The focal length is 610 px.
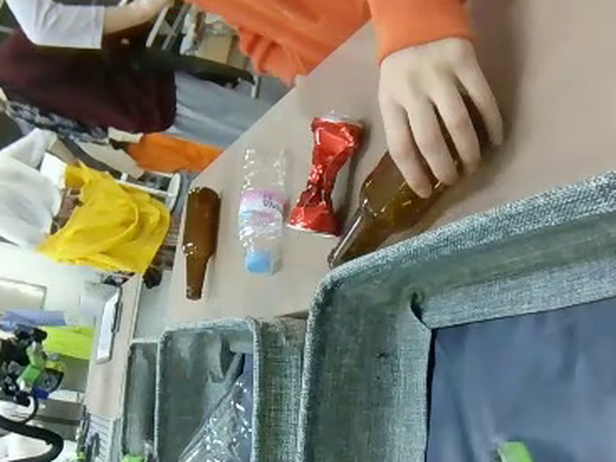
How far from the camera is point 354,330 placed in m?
0.45

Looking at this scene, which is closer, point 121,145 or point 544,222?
point 544,222

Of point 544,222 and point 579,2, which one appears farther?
point 579,2

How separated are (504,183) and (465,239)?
0.12 m

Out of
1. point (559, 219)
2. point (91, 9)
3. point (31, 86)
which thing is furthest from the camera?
point (31, 86)

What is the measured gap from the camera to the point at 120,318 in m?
2.79

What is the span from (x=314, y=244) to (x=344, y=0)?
308mm

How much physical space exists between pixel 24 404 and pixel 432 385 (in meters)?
0.74

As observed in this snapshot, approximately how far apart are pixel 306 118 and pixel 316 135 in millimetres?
163

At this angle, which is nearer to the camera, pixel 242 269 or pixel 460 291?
pixel 460 291

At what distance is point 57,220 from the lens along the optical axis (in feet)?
8.14

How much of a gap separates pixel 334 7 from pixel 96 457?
225.1 centimetres

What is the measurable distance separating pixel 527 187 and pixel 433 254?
102mm

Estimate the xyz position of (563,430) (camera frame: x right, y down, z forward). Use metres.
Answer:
(0.143, 0.108, 0.306)

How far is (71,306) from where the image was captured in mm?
5383

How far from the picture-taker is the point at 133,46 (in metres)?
2.11

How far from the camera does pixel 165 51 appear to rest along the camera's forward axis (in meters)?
2.18

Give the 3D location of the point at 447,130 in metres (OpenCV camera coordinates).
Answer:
(0.098, -0.073, 0.422)

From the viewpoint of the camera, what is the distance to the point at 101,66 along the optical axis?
2061 millimetres

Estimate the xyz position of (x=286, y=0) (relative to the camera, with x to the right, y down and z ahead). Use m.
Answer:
(-0.027, -0.289, 0.727)

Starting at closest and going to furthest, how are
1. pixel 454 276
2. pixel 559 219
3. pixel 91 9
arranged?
1. pixel 559 219
2. pixel 454 276
3. pixel 91 9

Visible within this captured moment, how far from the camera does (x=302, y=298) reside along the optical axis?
663 millimetres

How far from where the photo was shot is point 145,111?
221.3 cm
